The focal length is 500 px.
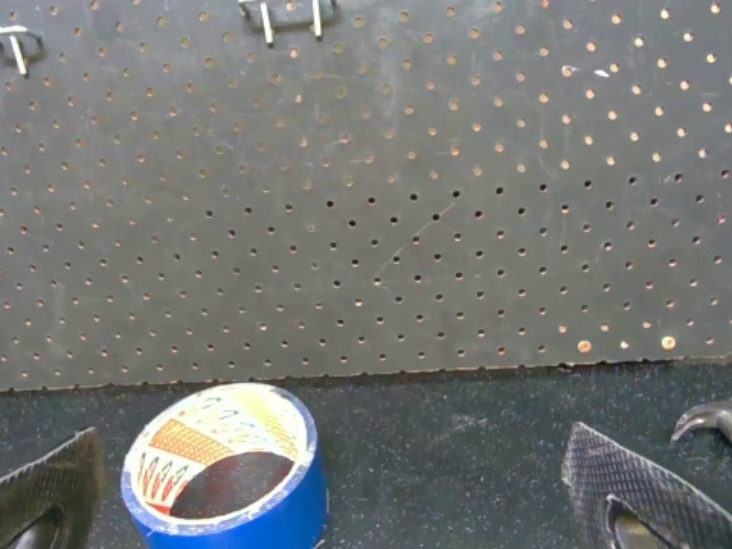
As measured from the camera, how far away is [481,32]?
0.933ft

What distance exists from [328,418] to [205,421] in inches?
3.01

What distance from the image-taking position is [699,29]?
283 mm

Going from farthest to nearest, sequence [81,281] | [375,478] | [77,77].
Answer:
[81,281]
[77,77]
[375,478]

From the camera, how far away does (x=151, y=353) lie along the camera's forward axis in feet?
1.11

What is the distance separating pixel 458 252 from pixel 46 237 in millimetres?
271

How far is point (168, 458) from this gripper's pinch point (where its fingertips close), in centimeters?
19.2

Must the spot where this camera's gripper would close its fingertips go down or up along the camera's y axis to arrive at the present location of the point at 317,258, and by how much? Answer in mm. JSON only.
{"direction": "up", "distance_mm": 42}

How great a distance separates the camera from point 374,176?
0.30 m

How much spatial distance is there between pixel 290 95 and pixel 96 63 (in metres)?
0.12

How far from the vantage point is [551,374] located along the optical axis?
0.33 meters

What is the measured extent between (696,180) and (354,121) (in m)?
0.20

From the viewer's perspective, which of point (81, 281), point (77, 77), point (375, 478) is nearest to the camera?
point (375, 478)

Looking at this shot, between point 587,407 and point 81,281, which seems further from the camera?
point 81,281

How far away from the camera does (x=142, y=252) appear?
32.0 centimetres

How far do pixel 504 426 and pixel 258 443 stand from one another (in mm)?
143

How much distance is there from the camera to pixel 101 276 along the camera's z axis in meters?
0.33

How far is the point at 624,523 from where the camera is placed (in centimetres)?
8.2

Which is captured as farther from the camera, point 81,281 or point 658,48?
point 81,281

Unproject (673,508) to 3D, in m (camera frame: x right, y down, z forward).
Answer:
(0.043, 0.033, 0.072)

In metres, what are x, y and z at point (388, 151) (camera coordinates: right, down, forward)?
(0.013, -0.073, 0.301)

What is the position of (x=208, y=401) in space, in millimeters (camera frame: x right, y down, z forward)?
(-85, 69, 263)

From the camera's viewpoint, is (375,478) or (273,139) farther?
(273,139)

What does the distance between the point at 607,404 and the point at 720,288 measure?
100 millimetres

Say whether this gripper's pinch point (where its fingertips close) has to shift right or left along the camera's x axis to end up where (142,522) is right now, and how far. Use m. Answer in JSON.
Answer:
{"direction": "left", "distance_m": 0.087}

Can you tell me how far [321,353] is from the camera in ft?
1.10

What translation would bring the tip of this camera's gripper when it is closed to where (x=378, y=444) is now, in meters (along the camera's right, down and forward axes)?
(0.013, 0.067, 0.190)
